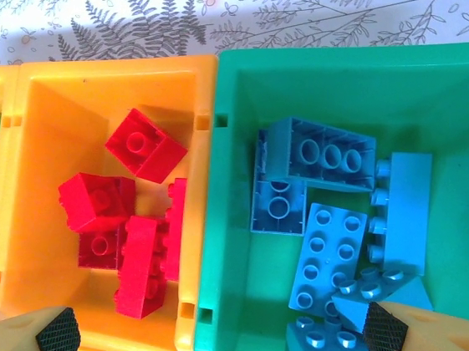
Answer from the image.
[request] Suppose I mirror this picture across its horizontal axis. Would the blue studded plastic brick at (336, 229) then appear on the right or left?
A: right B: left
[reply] A
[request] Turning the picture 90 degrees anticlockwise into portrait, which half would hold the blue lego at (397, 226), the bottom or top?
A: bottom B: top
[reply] B
